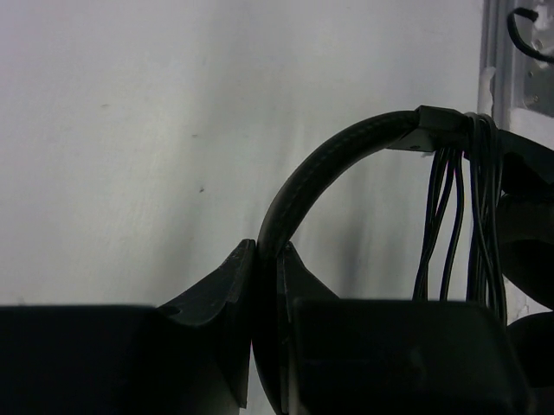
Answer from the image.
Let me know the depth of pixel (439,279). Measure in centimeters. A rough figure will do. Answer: 31 centimeters or so.
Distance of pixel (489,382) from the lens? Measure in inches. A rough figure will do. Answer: I'd say 1 inch.
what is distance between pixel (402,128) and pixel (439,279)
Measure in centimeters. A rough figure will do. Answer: I get 21 centimeters.
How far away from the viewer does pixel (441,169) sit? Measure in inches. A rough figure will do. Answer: Roughly 7 inches from the viewpoint.
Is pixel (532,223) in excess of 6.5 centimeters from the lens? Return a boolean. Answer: true
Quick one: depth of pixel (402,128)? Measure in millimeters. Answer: I'd say 143 millimeters.
